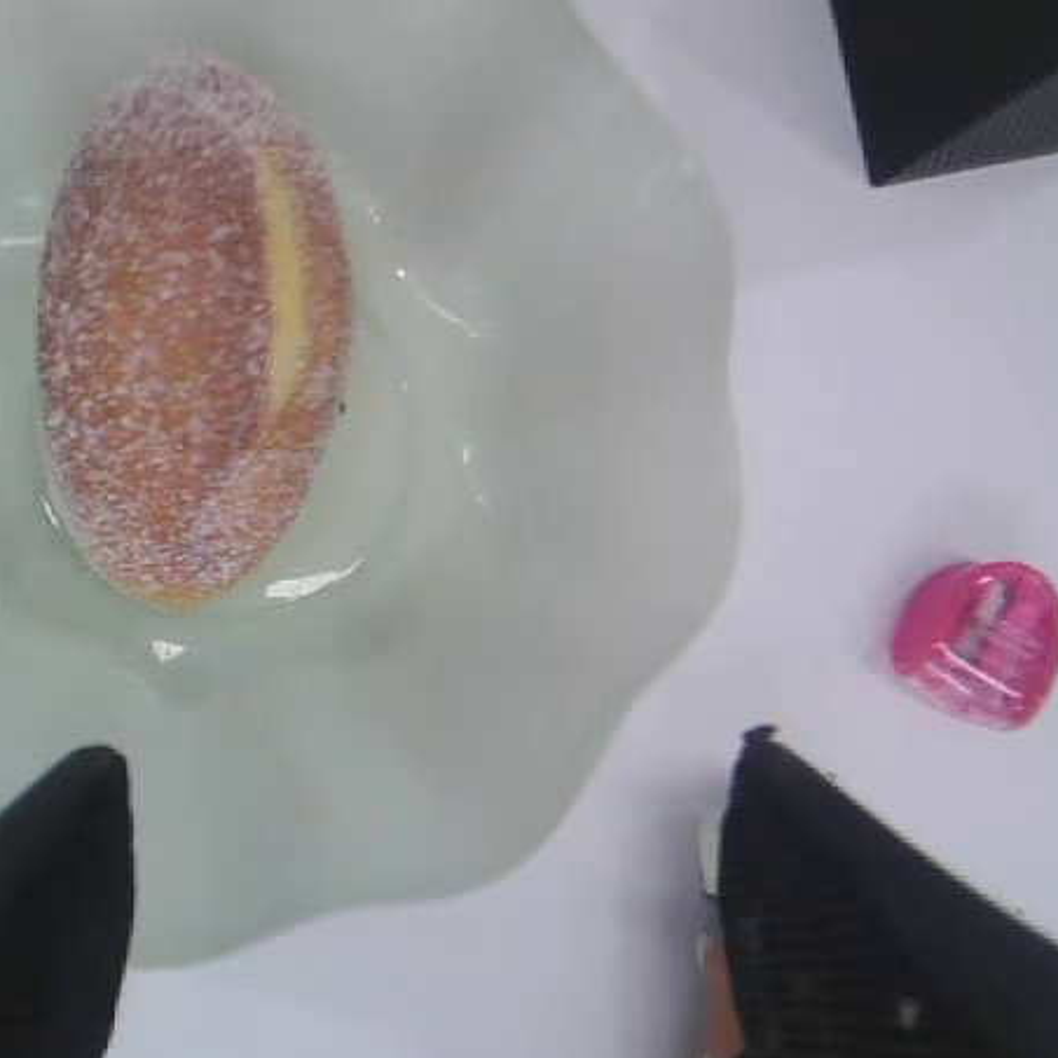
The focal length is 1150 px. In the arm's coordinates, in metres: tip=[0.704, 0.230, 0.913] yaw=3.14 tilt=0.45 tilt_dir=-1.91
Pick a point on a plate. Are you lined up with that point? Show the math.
Plate: pixel (373, 726)
Spot straight below the gripper: (316, 696)
Offset right in the picture ≈ 0.014 m
Offset up in the picture ≈ -0.007 m
Picture right, in the arm's axes = (cos(yaw), sin(yaw)) = (cos(3.14), sin(3.14)) = (-1.000, 0.002)
Picture up, in the arm's axes = (-sin(yaw), cos(yaw)) = (-0.002, -1.000)
Move = offset right * picture right + offset up * picture up = 0.014 * (-1.000, 0.002) + (-0.007) * (-0.002, -1.000) = (-0.014, 0.007) m
Target = tip + move = (0.704, 0.230) + (-0.014, 0.007) = (0.690, 0.237) m
Length of the move = sqrt((-0.014)^2 + 0.007^2) = 0.016 m
Lined up (within 0.02 m)? 0.016 < 0.02, so yes
